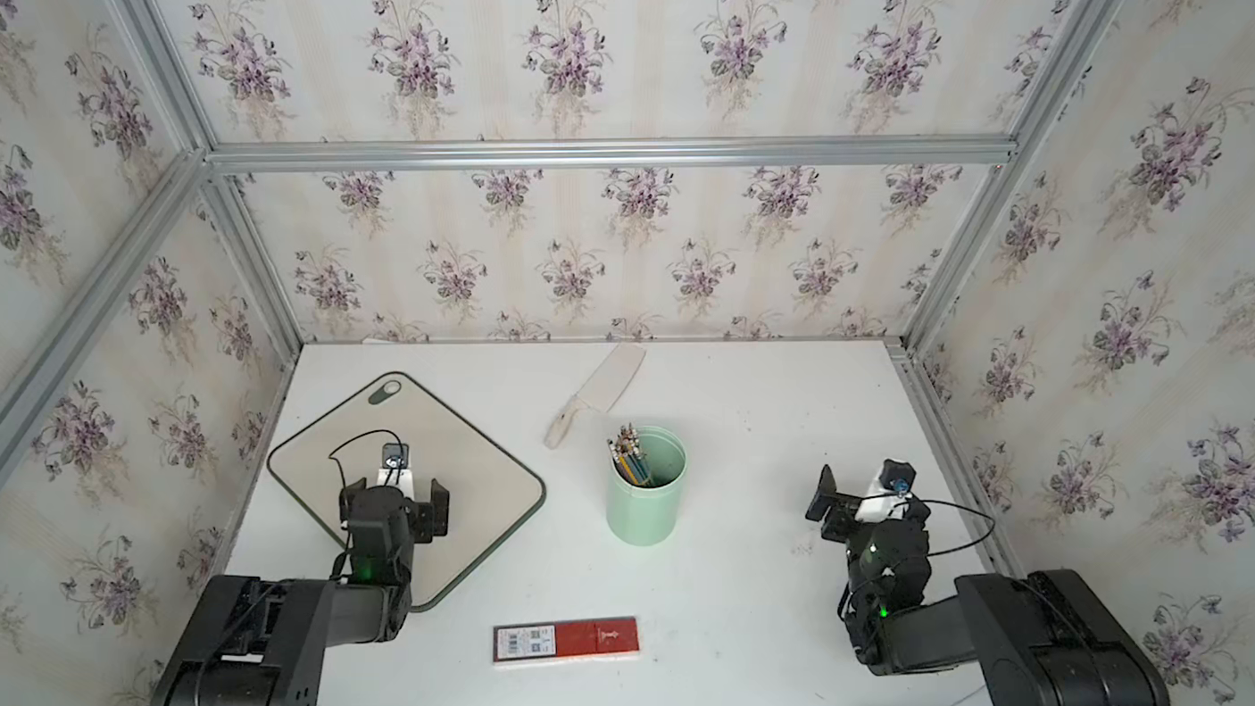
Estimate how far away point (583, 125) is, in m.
0.971
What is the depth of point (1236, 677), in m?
0.695
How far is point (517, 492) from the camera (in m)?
1.010
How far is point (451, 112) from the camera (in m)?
0.954
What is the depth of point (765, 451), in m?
1.091
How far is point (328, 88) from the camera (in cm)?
91.8
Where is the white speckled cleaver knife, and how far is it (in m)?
(602, 391), 1.162 m
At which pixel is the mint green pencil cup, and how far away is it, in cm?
(639, 515), 88.8 cm
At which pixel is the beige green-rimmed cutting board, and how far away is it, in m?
(490, 494), 1.007 m
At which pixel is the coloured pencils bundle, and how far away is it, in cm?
(634, 464), 86.2 cm
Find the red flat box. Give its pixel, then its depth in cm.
(514, 642), 86.0 cm
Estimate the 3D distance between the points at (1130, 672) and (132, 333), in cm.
108.4
